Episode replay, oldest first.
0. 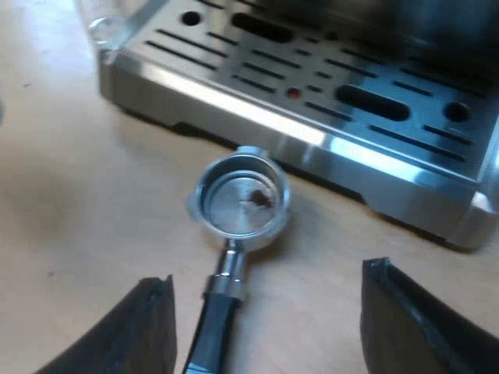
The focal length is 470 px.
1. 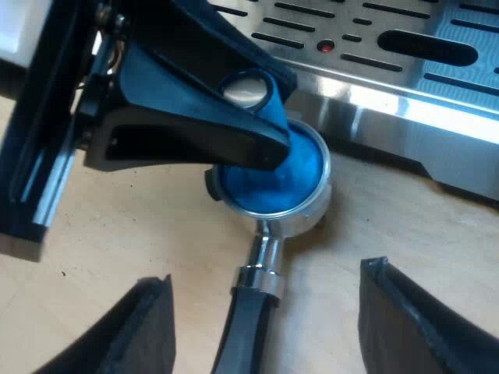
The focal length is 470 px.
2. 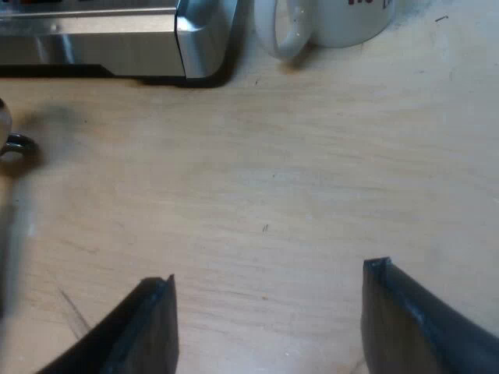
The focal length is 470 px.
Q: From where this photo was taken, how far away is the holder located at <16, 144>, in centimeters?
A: Roughly 34.7 cm.
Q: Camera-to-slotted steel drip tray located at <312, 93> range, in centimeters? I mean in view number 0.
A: It's 34.8 cm away.
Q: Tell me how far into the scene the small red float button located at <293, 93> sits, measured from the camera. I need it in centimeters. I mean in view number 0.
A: About 35.3 cm from the camera.
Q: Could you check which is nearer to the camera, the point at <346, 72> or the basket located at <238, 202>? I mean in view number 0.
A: It's the basket located at <238, 202>.
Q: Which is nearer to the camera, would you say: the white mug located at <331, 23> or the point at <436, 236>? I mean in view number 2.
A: Closer: the point at <436, 236>
